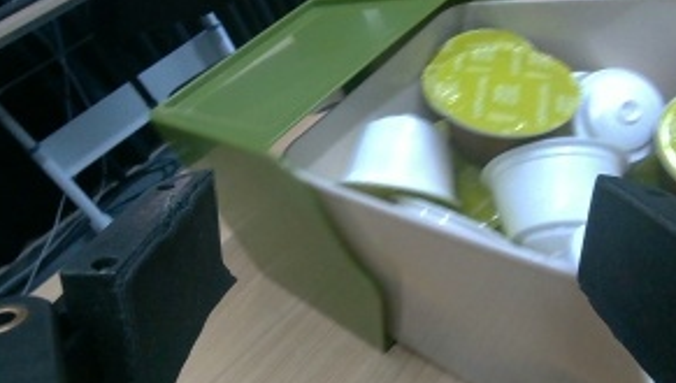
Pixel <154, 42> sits 204 cm from the camera.
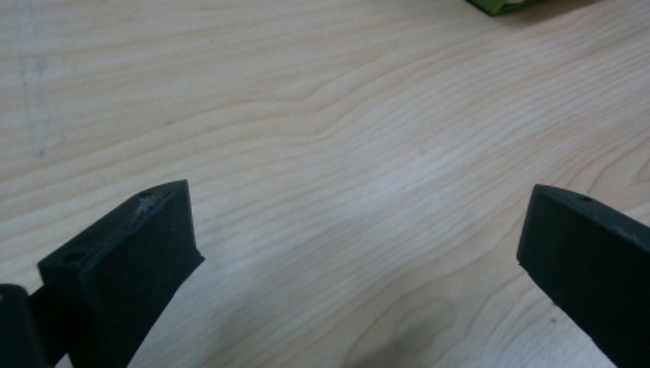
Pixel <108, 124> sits 16 cm from the camera.
